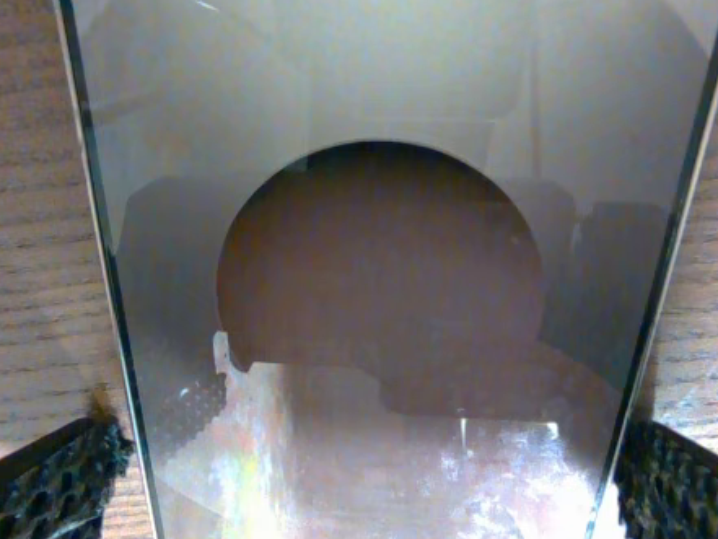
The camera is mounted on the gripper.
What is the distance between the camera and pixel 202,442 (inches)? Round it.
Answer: Approx. 4 in
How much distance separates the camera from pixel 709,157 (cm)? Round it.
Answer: Approx. 7 cm
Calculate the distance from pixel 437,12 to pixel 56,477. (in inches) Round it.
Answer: Approx. 3 in
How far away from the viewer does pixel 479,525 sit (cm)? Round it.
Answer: Approx. 10 cm
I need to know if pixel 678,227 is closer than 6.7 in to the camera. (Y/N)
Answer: Y
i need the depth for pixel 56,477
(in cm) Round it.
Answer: Approx. 8 cm
